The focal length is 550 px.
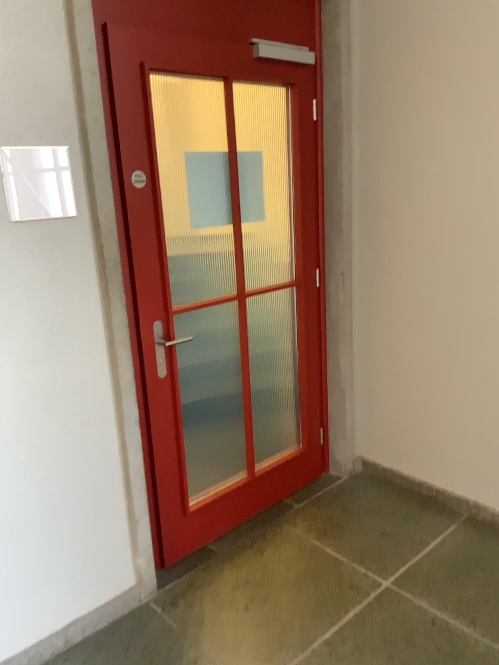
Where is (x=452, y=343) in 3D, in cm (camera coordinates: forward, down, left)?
(252, 8, -93)

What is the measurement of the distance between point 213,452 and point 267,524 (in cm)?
48

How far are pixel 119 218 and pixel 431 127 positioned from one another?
4.59ft

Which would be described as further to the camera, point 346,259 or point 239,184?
point 346,259

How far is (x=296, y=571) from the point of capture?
2281mm

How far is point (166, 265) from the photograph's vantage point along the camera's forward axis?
7.08ft

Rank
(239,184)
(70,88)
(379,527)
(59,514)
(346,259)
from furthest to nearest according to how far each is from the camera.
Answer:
(346,259) > (379,527) > (239,184) > (59,514) > (70,88)

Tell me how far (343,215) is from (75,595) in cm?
198

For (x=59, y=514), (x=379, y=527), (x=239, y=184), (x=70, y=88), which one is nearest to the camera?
(x=70, y=88)

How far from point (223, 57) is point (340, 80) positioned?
2.07ft

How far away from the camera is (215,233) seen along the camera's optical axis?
231cm

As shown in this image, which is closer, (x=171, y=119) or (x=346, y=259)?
(x=171, y=119)

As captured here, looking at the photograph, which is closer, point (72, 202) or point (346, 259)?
point (72, 202)

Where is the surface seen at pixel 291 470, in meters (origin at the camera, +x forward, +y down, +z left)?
(2.83, 0.75, -0.22)

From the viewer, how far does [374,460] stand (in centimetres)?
300

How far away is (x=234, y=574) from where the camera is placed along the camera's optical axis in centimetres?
229

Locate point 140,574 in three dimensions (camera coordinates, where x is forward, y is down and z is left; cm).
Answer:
(217, 98, 43)

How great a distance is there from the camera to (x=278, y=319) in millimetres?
2725

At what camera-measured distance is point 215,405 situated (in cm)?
247

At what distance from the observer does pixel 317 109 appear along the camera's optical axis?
8.27ft

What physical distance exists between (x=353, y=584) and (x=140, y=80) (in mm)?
2066

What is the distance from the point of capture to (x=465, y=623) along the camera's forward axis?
6.47 ft

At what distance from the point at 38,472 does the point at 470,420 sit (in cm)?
186
